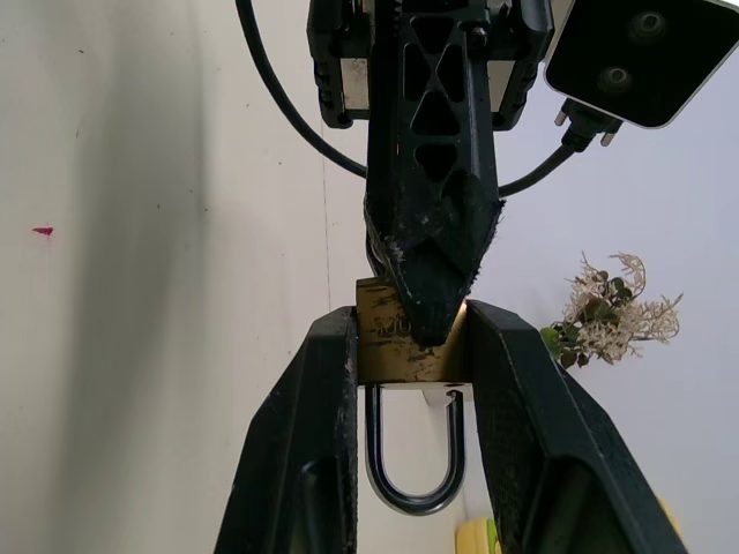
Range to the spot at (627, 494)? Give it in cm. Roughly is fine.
around 6 centimeters
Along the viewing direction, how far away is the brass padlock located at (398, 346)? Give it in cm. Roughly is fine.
around 9 centimeters
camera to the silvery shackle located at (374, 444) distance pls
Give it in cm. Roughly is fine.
around 10 centimeters
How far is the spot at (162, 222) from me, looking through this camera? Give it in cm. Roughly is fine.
around 21 centimeters
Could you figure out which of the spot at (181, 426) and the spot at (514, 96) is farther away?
the spot at (181, 426)
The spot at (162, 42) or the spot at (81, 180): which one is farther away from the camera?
the spot at (162, 42)
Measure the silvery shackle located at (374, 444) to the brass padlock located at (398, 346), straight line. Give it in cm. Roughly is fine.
around 3 centimeters
